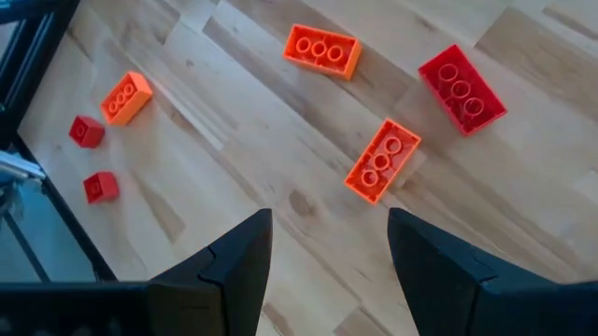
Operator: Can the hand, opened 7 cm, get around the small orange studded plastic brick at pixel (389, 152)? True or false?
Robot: true
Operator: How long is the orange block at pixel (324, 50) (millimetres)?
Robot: 68 mm
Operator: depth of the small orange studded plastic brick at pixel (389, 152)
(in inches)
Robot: 9.6 in
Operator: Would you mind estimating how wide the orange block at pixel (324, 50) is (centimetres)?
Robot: 3.5 cm
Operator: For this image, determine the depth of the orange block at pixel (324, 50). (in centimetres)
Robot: 26.7 cm
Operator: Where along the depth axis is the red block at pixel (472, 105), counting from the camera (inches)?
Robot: 8.8 in
